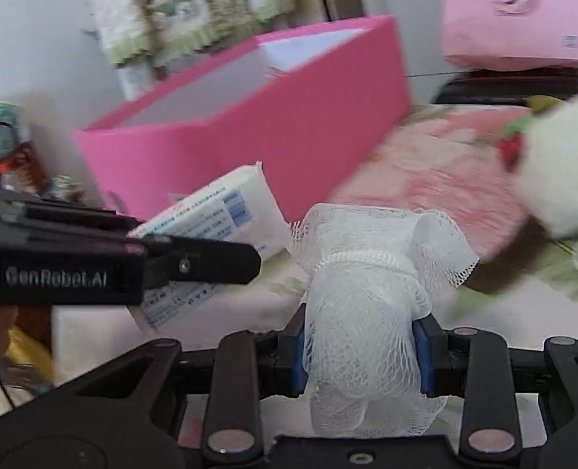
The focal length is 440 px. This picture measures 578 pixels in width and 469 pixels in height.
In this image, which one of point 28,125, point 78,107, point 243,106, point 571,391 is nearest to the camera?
point 571,391

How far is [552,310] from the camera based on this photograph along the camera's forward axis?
7.60 inches

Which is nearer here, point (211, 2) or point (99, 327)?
point (99, 327)

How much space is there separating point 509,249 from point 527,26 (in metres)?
0.729

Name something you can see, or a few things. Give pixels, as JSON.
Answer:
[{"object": "white mesh sponge", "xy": [373, 298]}]

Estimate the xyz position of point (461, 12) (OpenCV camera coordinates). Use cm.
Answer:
(35.5, -47.7, 80.2)

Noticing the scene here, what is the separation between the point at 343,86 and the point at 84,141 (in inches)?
9.32

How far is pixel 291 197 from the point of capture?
0.322 m

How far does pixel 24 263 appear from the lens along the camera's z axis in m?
0.113

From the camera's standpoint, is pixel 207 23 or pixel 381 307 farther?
pixel 207 23

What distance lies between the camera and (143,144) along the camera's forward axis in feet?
0.979

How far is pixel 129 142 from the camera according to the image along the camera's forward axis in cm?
31.0

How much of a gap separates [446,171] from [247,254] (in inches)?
8.67

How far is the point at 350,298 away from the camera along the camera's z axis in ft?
0.382

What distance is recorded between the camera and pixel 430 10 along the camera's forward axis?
3.091ft

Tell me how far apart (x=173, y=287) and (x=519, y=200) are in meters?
0.232

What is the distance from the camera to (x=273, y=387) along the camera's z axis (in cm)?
9.7

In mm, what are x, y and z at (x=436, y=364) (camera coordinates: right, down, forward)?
(33, 30, 93)
